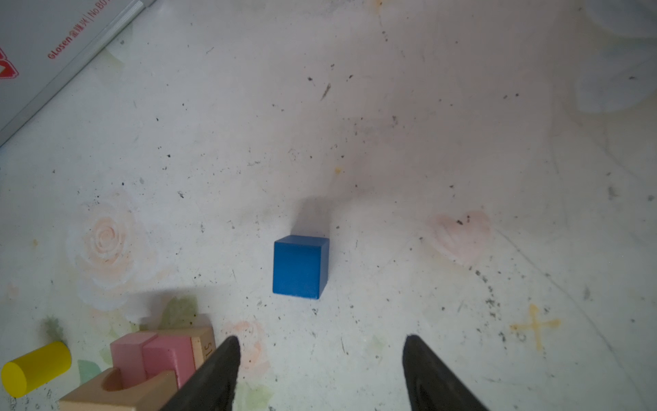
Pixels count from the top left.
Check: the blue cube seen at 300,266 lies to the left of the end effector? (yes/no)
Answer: yes
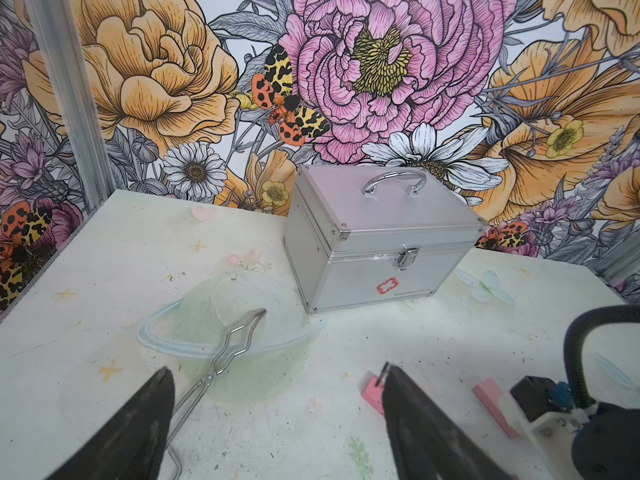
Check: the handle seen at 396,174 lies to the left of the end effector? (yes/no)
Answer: no
